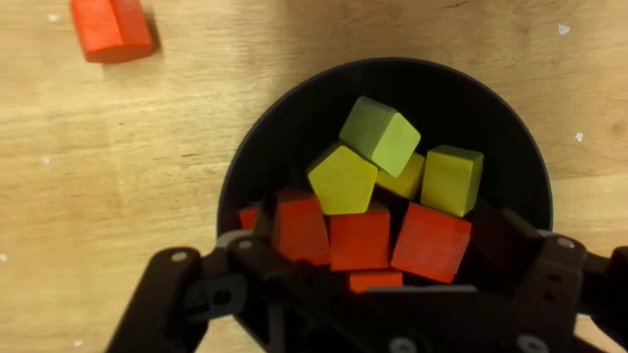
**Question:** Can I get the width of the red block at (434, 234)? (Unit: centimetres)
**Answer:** 3.8 centimetres

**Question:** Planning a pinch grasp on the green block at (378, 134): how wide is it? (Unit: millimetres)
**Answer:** 30 millimetres

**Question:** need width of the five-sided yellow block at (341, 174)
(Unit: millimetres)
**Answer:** 39 millimetres

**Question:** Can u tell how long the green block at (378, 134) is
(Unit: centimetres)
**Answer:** 4.2 centimetres

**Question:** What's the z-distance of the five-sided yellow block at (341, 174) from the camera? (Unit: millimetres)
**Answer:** 199 millimetres

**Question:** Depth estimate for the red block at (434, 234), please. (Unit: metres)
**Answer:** 0.213 metres

